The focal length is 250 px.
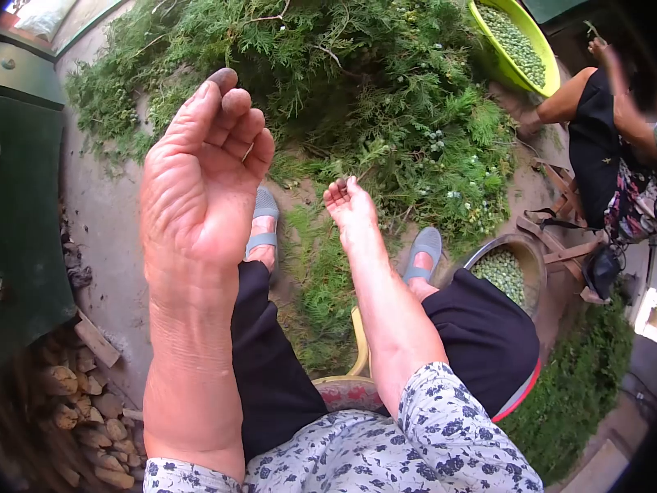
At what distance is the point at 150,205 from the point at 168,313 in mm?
61

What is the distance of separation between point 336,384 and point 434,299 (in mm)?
257

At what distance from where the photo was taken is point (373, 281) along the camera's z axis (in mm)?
329

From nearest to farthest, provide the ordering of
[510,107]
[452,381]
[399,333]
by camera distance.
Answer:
[452,381], [399,333], [510,107]

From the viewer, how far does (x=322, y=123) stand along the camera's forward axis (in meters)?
0.490

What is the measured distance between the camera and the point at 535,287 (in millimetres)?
634

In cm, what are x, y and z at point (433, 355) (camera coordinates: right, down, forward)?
(12.4, 12.6, 25.6)

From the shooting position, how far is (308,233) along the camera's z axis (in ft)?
2.050

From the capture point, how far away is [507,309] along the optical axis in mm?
308

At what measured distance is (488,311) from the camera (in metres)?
0.333

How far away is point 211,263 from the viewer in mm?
123

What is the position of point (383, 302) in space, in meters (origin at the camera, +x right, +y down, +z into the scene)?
(0.069, 0.069, 0.307)

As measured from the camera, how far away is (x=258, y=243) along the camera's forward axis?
0.552 m

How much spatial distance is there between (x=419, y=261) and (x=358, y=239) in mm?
322

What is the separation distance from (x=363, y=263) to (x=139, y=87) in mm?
773

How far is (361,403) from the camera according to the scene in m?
0.399

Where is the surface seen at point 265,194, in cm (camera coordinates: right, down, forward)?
(-14.9, -12.2, 57.8)

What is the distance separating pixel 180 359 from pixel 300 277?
51.4cm

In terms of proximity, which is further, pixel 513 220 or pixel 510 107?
pixel 513 220

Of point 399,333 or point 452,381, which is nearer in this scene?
point 452,381

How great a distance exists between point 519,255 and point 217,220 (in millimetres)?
836

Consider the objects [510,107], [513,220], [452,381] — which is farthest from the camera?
[513,220]
